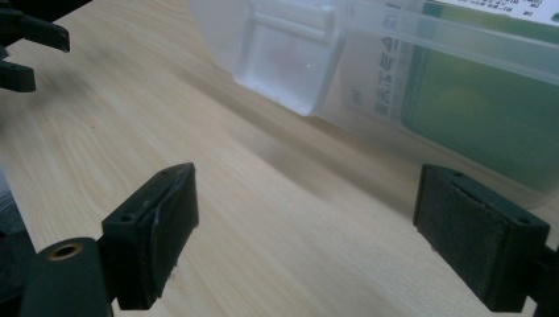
- Does point (408, 168) or point (218, 64) sit farther from the camera?
- point (218, 64)
- Are the camera and point (211, 164) separated by more than 0.1 meters?
- yes
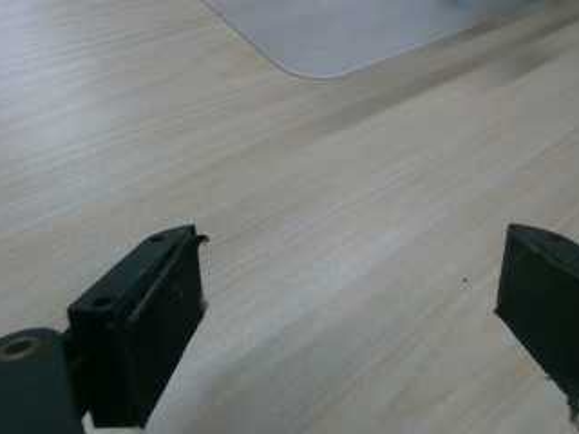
- Does point (120, 44) or point (446, 348) sit farther from the camera?
- point (120, 44)
- Are the camera and point (312, 141) separated by more than 0.3 meters?
- no
